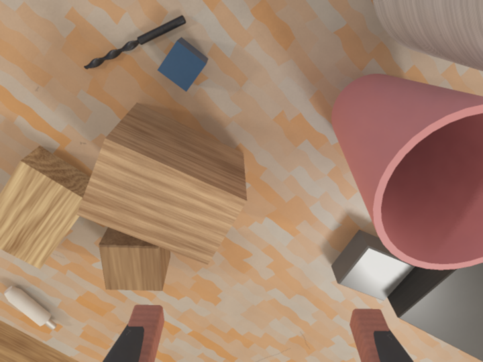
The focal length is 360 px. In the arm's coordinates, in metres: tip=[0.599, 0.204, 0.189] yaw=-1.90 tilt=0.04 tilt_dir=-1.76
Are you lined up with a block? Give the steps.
Block: at (166, 185)
Spot straight below the gripper: (245, 173)
Offset right in the picture: about -0.042 m
Offset up in the picture: about 0.024 m (measured in the arm's xy plane; from this camera angle, the point appears below the landing spot)
Picture right, in the arm's axes = (cos(yaw), sin(yaw)) = (cos(-1.90), sin(-1.90)) = (-0.323, -0.946)
Picture up, in the arm's axes = (-sin(yaw), cos(yaw)) = (0.946, -0.323)
Move = offset right * picture right + offset up * picture up = -0.042 * (-0.323, -0.946) + 0.024 * (0.946, -0.323) = (0.036, 0.032) m
Target = tip + move = (0.599, 0.204) + (0.036, 0.032) = (0.635, 0.236) m
Distance to move = sqrt(0.036^2 + 0.032^2) = 0.048 m
Lined up (within 0.02 m)? 0.048 >= 0.02, so no
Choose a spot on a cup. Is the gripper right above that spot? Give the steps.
Cup: at (426, 177)
Spot straight below the gripper: (245, 173)
Offset right in the picture: about 0.097 m
Offset up in the picture: about 0.023 m
Picture right, in the arm's axes = (cos(yaw), sin(yaw)) = (cos(-1.90), sin(-1.90)) = (-0.323, -0.946)
Picture up, in the arm's axes = (-sin(yaw), cos(yaw)) = (0.946, -0.323)
Move = offset right * picture right + offset up * picture up = 0.097 * (-0.323, -0.946) + 0.023 * (0.946, -0.323) = (-0.010, -0.099) m
Target = tip + move = (0.599, 0.204) + (-0.010, -0.099) = (0.589, 0.105) m
Distance to move = sqrt((-0.010)^2 + (-0.099)^2) = 0.100 m
Lined up (within 0.02 m)? 0.100 >= 0.02, so no
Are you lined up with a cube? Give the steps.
Cube: at (132, 263)
Spot straight below the gripper: (245, 173)
Offset right in the picture: about -0.074 m
Offset up in the picture: about -0.046 m
Picture right, in the arm's axes = (cos(yaw), sin(yaw)) = (cos(-1.90), sin(-1.90)) = (-0.323, -0.946)
Picture up, in the arm's axes = (-sin(yaw), cos(yaw)) = (0.946, -0.323)
Move = offset right * picture right + offset up * picture up = -0.074 * (-0.323, -0.946) + (-0.046) * (0.946, -0.323) = (-0.020, 0.085) m
Target = tip + move = (0.599, 0.204) + (-0.020, 0.085) = (0.579, 0.289) m
Distance to move = sqrt((-0.020)^2 + 0.085^2) = 0.087 m
Lined up (within 0.02 m)? 0.087 >= 0.02, so no
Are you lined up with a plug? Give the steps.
Plug: at (29, 307)
Spot straight below the gripper: (245, 173)
Offset right in the picture: about -0.171 m
Offset up in the picture: about -0.117 m
Picture right, in the arm's axes = (cos(yaw), sin(yaw)) = (cos(-1.90), sin(-1.90)) = (-0.323, -0.946)
Picture up, in the arm's axes = (-sin(yaw), cos(yaw)) = (0.946, -0.323)
Move = offset right * picture right + offset up * picture up = -0.171 * (-0.323, -0.946) + (-0.117) * (0.946, -0.323) = (-0.055, 0.200) m
Target = tip + move = (0.599, 0.204) + (-0.055, 0.200) = (0.544, 0.404) m
Distance to move = sqrt((-0.055)^2 + 0.200^2) = 0.207 m
Lined up (within 0.02 m)? 0.207 >= 0.02, so no
